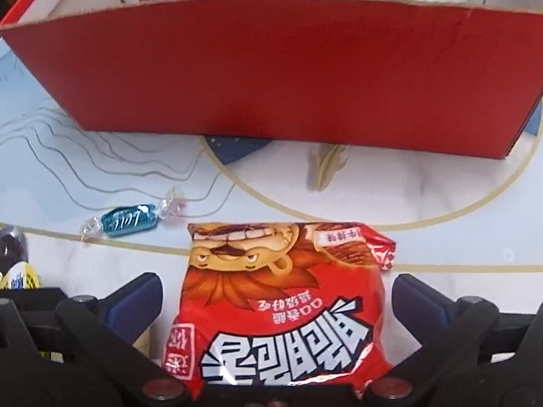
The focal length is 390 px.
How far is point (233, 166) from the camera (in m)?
0.221
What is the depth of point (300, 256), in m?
0.144
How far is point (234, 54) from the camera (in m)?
0.156
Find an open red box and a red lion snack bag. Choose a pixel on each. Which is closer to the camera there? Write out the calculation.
Open red box: pixel (287, 73), depth ≈ 16.3 cm
Red lion snack bag: pixel (287, 301), depth ≈ 13.1 cm
Depths: 13.1 < 16.3
Answer: red lion snack bag
